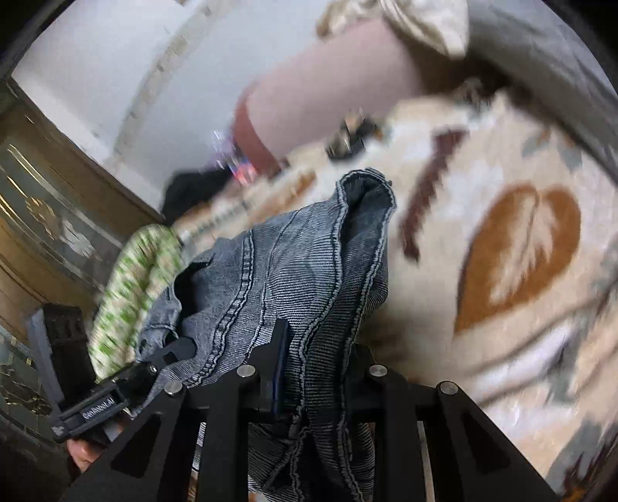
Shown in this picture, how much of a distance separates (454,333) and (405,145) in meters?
0.263

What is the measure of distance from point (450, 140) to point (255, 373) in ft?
1.078

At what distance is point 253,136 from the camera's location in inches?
20.00

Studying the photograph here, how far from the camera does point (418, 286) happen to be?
18.4 centimetres

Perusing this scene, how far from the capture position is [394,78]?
0.318 metres

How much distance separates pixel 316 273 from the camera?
105 mm

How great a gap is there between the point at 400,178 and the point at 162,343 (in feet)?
1.007

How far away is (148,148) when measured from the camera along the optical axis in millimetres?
849

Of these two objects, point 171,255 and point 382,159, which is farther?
point 171,255

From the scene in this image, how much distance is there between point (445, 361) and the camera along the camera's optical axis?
0.453 feet

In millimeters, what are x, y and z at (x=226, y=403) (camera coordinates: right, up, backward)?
(-25, -43, -61)

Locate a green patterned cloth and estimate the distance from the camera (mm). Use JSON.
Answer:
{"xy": [131, 282], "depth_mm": 434}

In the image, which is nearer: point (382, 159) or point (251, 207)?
point (382, 159)

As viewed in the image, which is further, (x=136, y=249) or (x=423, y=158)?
(x=136, y=249)

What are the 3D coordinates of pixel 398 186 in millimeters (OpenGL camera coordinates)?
(107, 94, -257)

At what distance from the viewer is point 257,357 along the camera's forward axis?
8.7cm

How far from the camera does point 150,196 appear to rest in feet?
3.534

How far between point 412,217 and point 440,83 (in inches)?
12.58
